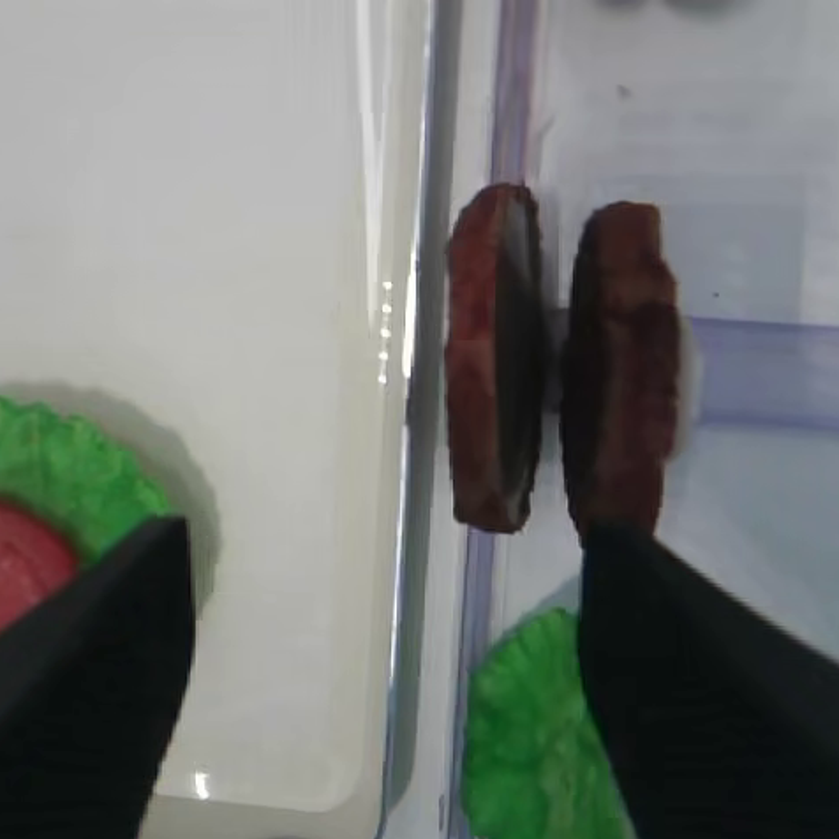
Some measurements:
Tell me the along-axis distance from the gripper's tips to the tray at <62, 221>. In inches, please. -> 7.2 inches
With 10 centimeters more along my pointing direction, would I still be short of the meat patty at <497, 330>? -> No
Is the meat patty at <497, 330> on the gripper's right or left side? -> Right
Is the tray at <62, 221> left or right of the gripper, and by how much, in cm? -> Left 10.6 centimeters
